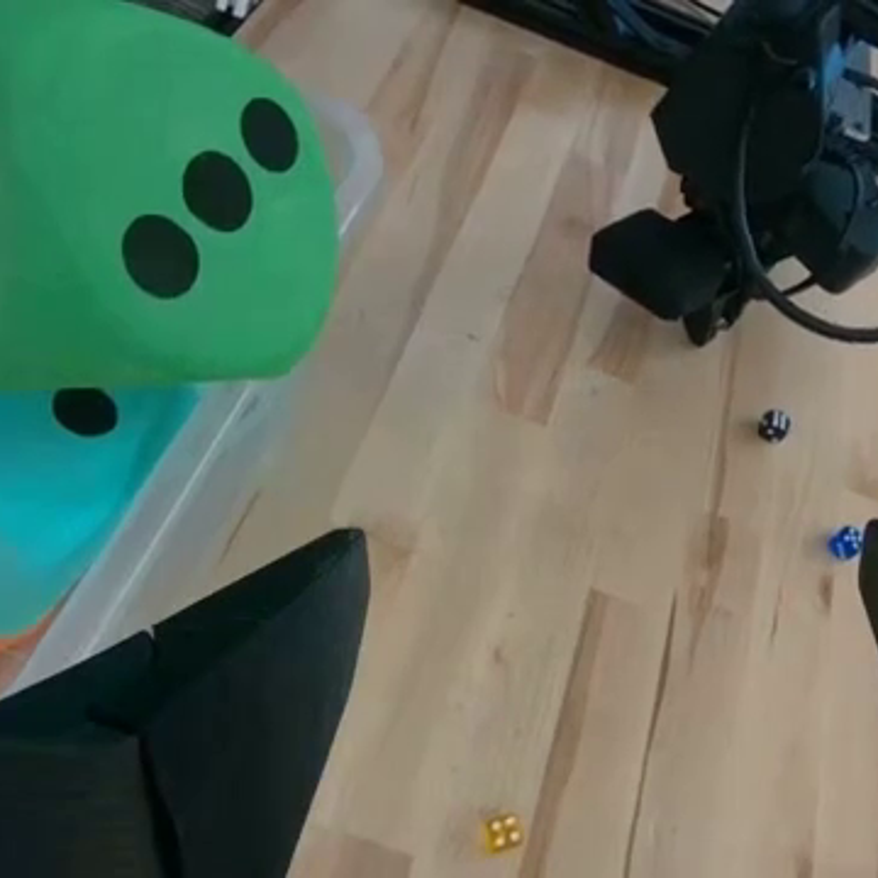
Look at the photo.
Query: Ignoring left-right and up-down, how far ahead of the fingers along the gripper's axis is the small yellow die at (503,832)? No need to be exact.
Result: about 6 inches
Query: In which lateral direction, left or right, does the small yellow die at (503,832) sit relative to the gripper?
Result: left
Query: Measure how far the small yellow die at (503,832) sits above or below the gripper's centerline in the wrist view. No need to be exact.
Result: 8 inches down
